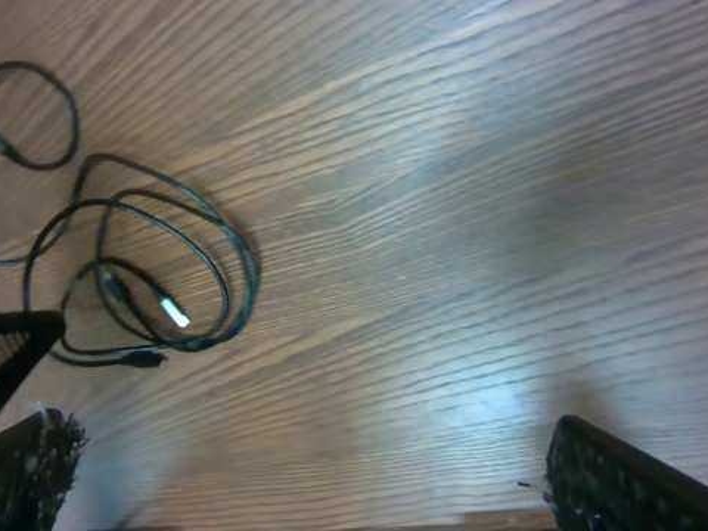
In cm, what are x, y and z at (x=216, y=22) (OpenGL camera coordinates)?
(-9.5, 16.8, -32.2)

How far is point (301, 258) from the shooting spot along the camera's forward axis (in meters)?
0.362

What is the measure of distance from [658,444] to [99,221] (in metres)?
0.461

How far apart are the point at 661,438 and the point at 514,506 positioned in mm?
119

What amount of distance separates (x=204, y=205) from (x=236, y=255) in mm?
47

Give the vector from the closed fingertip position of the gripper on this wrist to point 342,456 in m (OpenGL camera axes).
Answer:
(-0.003, -0.130, -0.318)

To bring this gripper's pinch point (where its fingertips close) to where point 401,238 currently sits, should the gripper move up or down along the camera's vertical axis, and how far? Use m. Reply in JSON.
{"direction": "up", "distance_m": 0.053}

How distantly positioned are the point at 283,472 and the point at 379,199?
272mm

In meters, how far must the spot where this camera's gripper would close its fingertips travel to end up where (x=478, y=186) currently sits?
0.248

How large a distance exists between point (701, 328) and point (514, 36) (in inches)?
8.17

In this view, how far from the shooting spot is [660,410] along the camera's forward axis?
1.067ft

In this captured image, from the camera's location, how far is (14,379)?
0.279 metres

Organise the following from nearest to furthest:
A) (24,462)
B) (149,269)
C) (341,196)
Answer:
1. (24,462)
2. (341,196)
3. (149,269)

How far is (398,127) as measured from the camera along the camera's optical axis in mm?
312

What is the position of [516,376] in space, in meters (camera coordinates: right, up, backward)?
(0.114, -0.078, -0.345)

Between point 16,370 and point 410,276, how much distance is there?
0.263 m

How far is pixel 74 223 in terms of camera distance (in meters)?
0.414

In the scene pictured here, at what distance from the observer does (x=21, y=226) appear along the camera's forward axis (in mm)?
434

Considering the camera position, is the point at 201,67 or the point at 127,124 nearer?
the point at 201,67

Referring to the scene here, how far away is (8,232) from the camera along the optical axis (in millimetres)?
442

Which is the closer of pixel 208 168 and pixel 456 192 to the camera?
pixel 456 192

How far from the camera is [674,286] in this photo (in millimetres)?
299

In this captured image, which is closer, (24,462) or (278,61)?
(24,462)

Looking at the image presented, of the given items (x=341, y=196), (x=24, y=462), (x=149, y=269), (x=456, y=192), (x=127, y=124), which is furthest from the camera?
(x=149, y=269)

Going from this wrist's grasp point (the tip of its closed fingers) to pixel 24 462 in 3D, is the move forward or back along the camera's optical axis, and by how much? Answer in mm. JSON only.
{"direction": "back", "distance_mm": 21}

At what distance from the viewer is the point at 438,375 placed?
0.362m

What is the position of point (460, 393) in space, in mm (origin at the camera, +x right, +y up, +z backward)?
(79, -95, -361)
